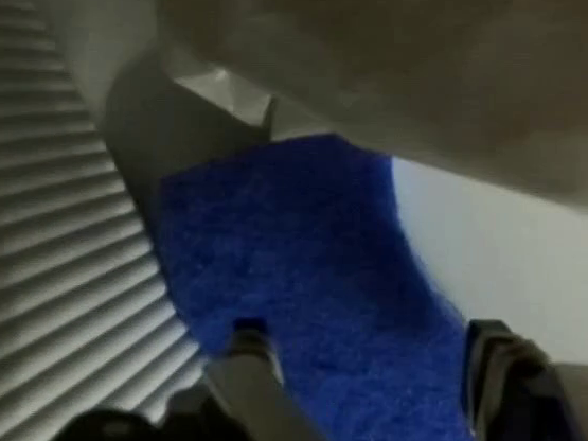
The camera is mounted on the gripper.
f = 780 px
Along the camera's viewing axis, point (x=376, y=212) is 7.8 inches out.
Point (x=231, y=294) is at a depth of 7.9 inches.
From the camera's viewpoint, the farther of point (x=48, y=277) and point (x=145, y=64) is point (x=145, y=64).
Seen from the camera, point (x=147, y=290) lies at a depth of 7.8 inches.
